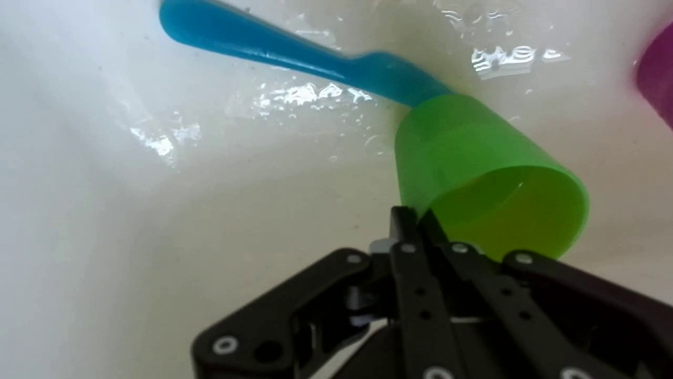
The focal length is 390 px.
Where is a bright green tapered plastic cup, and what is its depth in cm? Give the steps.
Position in the image: (506, 199)
Opposite edges: (401, 123), (569, 247)
Apparent size = √((569 − 401)² + (247 − 123)²) = 209 px
True size ≈ 9.8 cm
Distance = focal length × true size / apparent size = 390 × 9.8 / 209 = 18.3 cm
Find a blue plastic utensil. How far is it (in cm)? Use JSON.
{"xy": [204, 24], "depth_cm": 17.9}
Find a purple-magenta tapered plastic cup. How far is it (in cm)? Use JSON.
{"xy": [655, 69], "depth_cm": 20.4}
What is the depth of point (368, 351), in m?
0.086
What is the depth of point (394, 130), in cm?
23.5
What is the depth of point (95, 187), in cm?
21.1
